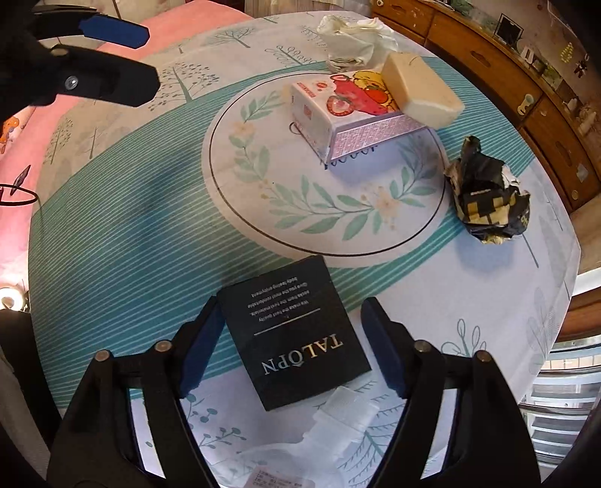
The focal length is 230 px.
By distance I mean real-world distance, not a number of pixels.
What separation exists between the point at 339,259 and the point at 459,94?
295mm

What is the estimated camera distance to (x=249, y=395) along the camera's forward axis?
10.4 cm

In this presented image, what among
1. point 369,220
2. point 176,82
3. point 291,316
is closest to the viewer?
point 291,316

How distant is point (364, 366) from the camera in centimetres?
10.5

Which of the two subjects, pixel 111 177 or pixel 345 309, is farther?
pixel 111 177

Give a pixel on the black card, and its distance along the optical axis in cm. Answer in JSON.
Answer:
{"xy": [293, 334], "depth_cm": 11.1}

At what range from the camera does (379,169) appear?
0.504 feet

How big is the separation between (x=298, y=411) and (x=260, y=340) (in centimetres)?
4.8

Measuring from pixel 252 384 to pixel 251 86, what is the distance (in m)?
0.241

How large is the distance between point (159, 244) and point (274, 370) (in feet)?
0.343

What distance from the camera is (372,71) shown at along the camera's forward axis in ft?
0.460

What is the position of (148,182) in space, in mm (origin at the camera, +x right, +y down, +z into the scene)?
(-112, -42, 150)

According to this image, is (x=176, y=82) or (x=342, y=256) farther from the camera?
(x=176, y=82)

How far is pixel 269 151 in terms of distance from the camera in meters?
0.157

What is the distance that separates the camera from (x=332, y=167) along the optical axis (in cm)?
15.3

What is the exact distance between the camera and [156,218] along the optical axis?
13.9cm

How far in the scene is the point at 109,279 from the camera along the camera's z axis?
0.123 meters

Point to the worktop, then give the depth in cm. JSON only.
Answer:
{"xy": [113, 240], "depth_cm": 13.3}

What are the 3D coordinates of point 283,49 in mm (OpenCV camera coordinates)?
(-13, -237, 222)
